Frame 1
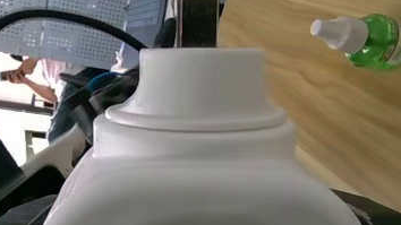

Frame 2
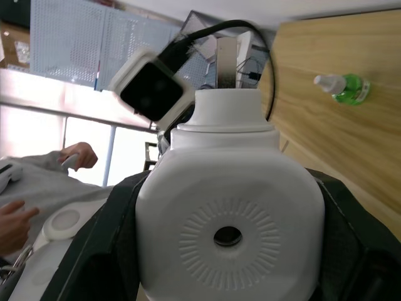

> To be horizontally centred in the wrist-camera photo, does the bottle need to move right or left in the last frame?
left
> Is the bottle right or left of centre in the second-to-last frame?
right
